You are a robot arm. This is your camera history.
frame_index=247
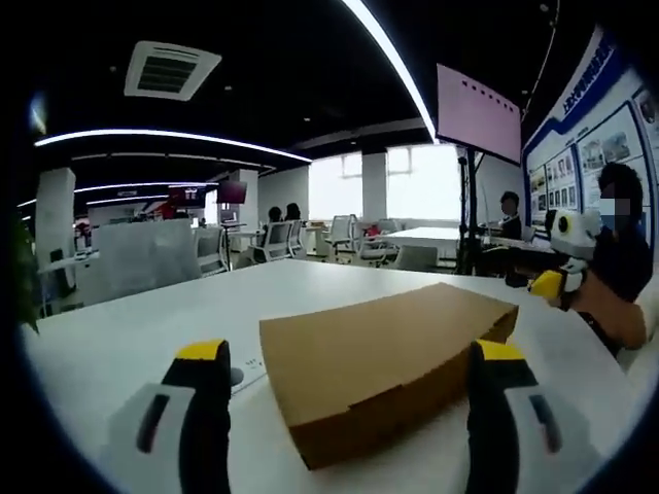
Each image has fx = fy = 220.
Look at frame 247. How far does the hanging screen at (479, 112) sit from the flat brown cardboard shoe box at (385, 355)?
99.8 centimetres
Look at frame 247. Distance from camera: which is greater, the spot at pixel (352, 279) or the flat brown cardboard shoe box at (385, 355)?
the spot at pixel (352, 279)
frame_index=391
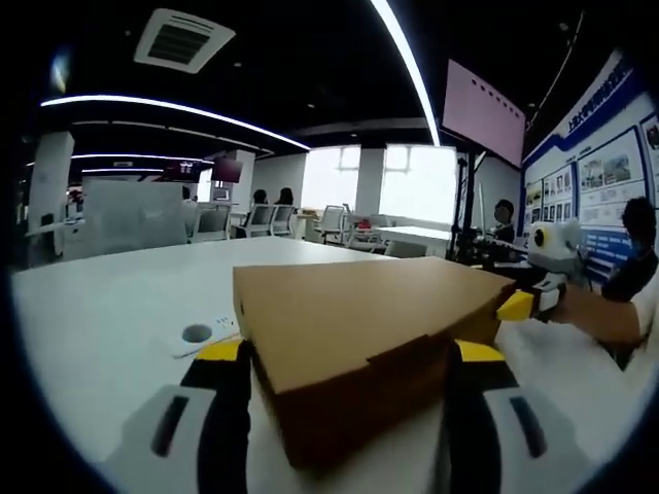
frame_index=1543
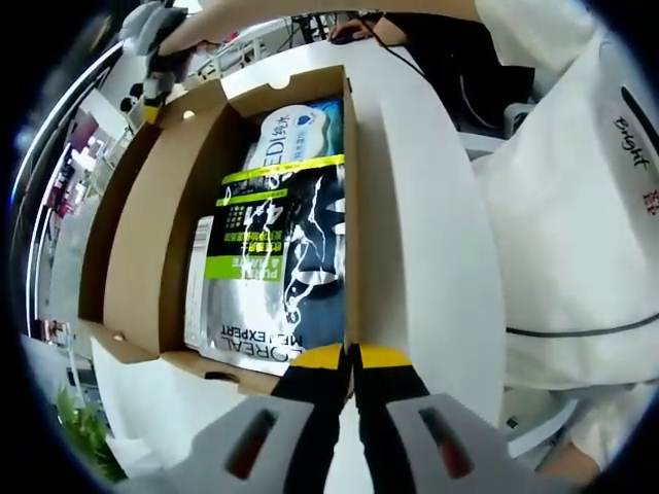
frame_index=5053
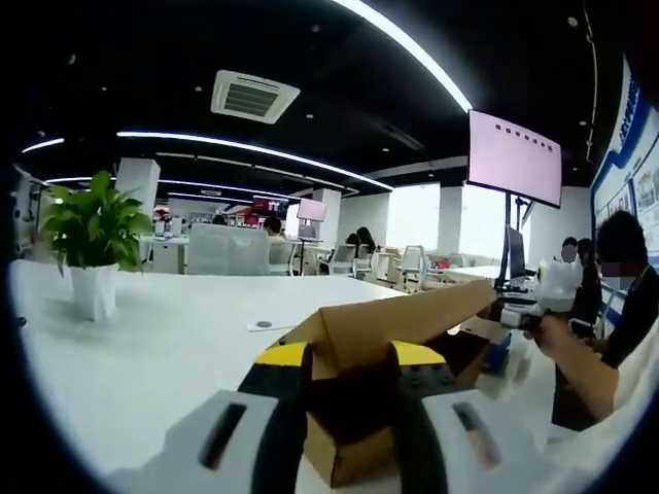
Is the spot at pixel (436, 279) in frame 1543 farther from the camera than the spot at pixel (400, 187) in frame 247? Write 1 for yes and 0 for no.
0
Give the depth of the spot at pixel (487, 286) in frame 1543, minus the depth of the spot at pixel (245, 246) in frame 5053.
-90.8 centimetres
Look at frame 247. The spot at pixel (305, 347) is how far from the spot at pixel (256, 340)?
21.0 centimetres
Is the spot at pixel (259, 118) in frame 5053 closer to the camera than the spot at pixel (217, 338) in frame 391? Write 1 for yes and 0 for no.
0
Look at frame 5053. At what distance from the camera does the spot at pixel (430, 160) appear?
414.3 centimetres
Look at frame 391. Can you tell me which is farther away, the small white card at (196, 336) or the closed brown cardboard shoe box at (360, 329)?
the small white card
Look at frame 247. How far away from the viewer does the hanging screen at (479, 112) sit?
66.0 centimetres
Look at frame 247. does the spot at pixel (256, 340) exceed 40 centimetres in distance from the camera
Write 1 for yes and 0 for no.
0
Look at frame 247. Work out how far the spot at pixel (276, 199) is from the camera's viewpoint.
562.9 centimetres
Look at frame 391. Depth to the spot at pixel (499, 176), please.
361.0 centimetres
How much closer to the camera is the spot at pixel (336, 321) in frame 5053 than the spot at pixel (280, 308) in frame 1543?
2.3 centimetres
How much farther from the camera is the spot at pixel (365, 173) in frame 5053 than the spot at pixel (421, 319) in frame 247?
515.2 centimetres
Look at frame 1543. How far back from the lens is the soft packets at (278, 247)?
14.7 centimetres
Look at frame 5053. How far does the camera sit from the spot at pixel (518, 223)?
135.8 centimetres
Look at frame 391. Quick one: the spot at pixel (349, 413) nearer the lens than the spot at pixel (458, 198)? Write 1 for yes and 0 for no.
1
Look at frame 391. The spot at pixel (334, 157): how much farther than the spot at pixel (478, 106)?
466.9 centimetres
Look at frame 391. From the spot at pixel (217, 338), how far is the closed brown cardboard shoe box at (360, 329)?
19.5 centimetres
